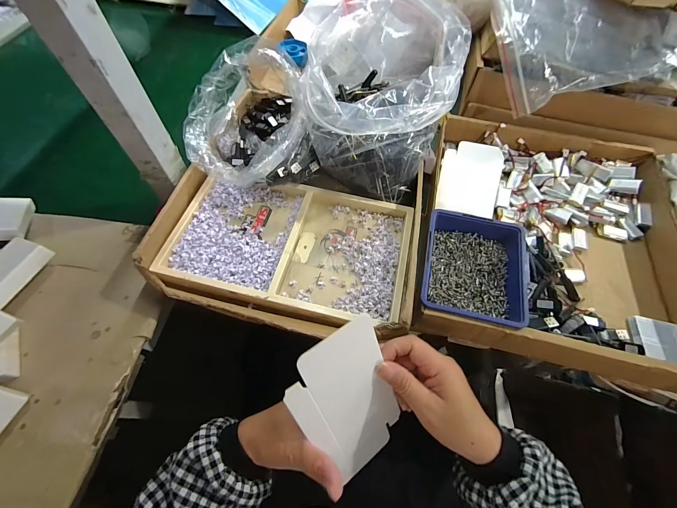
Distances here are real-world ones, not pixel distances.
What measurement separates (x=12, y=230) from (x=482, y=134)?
2.435ft

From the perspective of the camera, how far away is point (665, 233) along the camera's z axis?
0.427 m

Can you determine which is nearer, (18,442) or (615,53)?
(18,442)

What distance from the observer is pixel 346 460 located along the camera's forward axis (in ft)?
0.917

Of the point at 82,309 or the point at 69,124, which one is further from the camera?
the point at 69,124

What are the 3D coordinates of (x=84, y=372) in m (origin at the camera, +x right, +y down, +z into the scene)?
(-0.302, 0.141, 0.352)

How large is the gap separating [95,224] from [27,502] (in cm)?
33.4

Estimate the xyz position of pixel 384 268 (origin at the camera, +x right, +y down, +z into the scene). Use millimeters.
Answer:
(63, 21, 409)

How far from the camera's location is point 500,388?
694mm

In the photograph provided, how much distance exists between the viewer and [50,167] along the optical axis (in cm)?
51.0

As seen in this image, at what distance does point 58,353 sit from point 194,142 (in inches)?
12.51

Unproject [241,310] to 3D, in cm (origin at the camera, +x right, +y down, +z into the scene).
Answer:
(-12.0, 7.0, 36.4)

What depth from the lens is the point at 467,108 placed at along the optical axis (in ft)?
1.808

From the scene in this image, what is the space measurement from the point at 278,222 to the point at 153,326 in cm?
21.6

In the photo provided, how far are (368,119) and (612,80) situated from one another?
37.8cm

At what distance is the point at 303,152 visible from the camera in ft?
1.507

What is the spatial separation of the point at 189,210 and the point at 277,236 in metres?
0.134

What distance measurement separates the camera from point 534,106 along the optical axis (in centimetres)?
45.3

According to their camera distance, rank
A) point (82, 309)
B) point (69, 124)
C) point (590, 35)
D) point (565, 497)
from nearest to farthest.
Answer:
1. point (565, 497)
2. point (82, 309)
3. point (590, 35)
4. point (69, 124)

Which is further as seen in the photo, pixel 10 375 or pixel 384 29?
pixel 384 29

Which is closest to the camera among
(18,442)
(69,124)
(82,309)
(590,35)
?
(18,442)

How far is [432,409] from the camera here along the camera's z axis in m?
0.252

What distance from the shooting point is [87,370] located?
0.353 m
